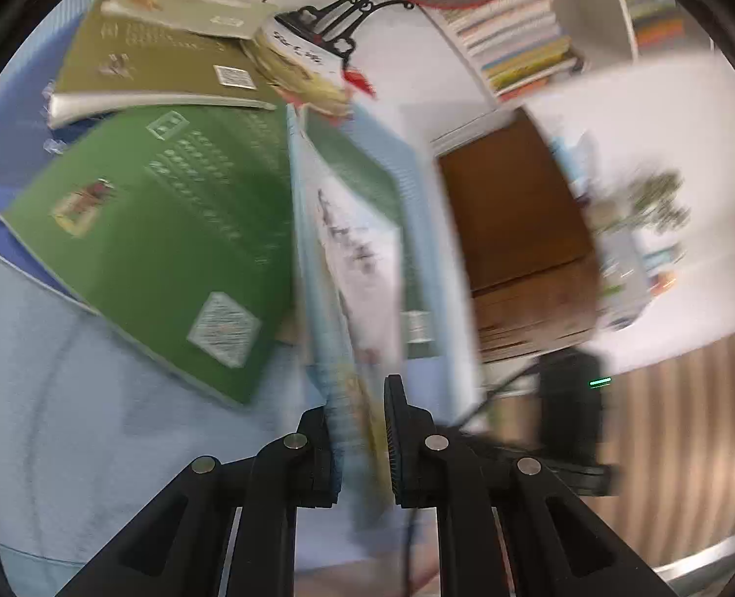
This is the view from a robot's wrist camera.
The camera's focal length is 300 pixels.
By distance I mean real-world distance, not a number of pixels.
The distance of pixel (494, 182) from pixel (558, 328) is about 55 centimeters.
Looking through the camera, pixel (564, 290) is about 50 centimeters away.
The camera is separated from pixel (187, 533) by 4 centimeters.
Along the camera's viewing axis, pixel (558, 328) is 81 centimeters out.
